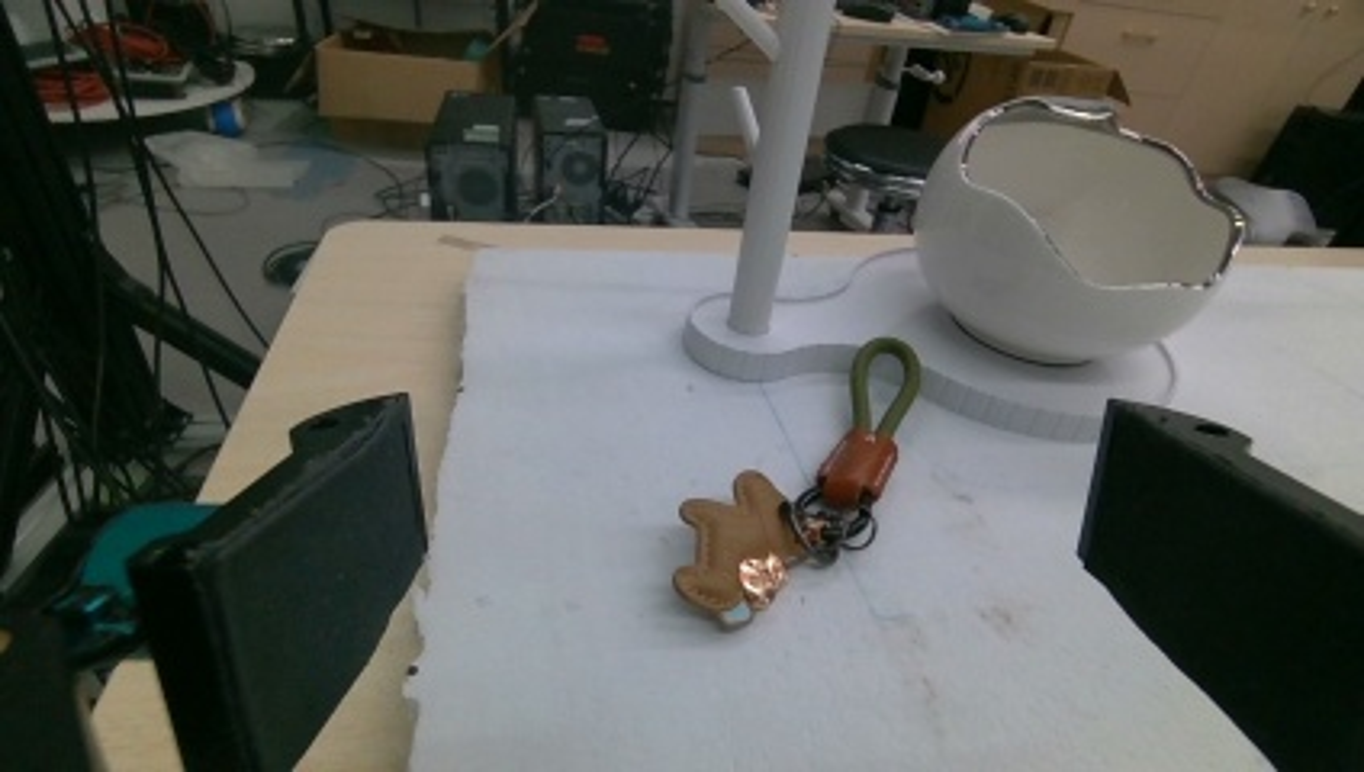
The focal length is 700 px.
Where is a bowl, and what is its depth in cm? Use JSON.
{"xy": [1076, 236], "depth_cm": 36.9}
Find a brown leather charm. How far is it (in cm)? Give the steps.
Location: (860, 464)
Edges: (827, 458), (886, 483)
Apparent size = sqrt((886 - 827)**2 + (483 - 458)**2) = 64 px
True size ~ 2.3 cm
Distance = focal length * true size / apparent size = 700 * 2.3 / 64 = 25.2 cm
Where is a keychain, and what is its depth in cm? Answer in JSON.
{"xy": [760, 535], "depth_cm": 22.4}
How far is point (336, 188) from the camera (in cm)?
209.3
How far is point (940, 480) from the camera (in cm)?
27.5
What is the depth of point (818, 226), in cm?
226.8
